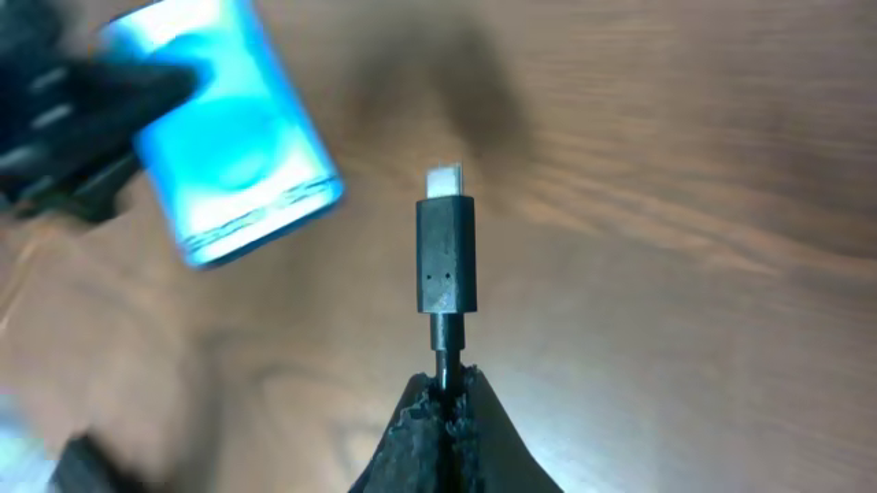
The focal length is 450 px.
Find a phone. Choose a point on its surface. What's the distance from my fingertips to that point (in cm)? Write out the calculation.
Where the fingertips would meet: at (433, 407), depth ≈ 9.5 cm
Phone: at (233, 155), depth ≈ 22.1 cm
Ahead = object depth - fingertip depth = 22.1 - 9.5 = 12.6 cm
Right of the fingertips ≈ -10.0 cm
Down from the fingertips ≈ -8.0 cm
Straight-line distance = √(ahead² + right² + down²) = √(12.6² + (-10.0)² + (-8.0)²) = 18.0 cm
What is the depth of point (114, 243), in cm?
60.6
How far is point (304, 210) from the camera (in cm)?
21.5
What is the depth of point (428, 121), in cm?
40.9
